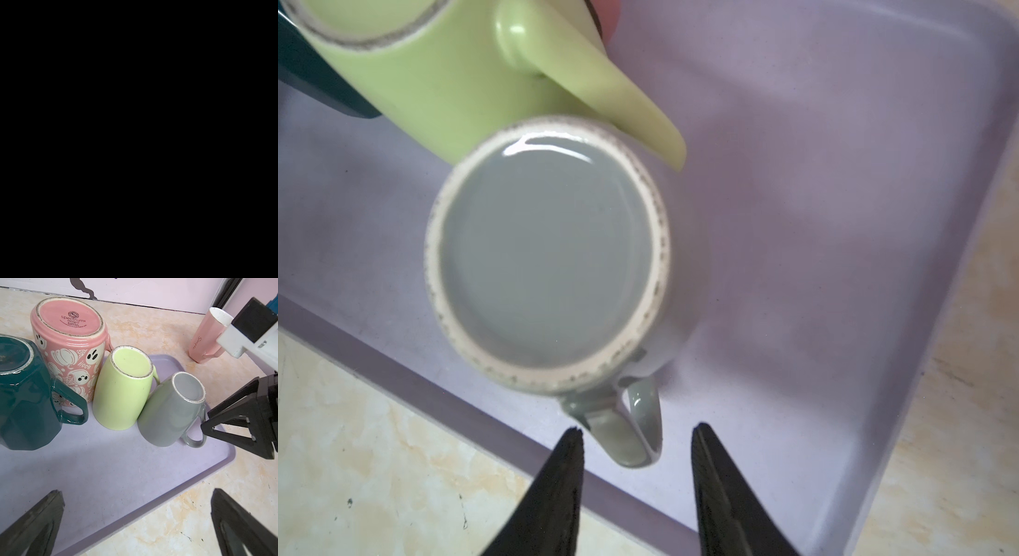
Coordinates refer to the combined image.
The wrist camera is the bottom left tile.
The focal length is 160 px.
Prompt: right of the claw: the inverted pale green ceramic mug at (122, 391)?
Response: No

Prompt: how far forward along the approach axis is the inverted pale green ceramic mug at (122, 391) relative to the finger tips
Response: 4.7 inches

